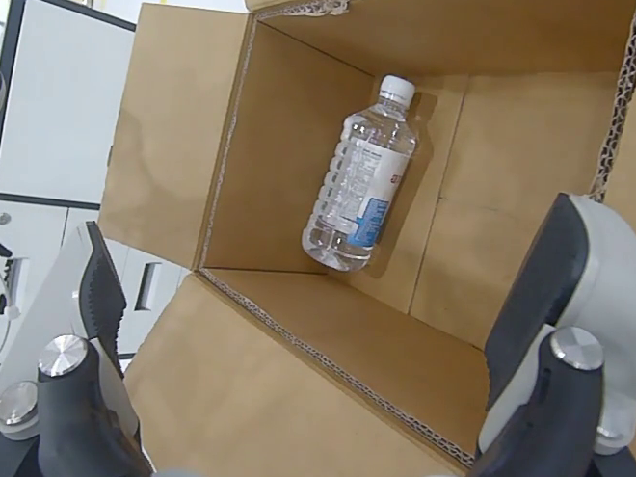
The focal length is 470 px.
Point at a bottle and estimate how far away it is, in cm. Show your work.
Location: (374, 151)
Edge pixels: (325, 265), (402, 79)
Span in pixels = √((402 - 325)² + (265 - 79)²) = 201 px
Real span ≈ 18.3 cm
Distance from the camera = focal length · real span / span in pixels = 470 · 18.3 / 201 = 42.8 cm
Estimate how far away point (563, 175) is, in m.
0.339
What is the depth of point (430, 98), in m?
0.438
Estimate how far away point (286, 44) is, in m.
0.417
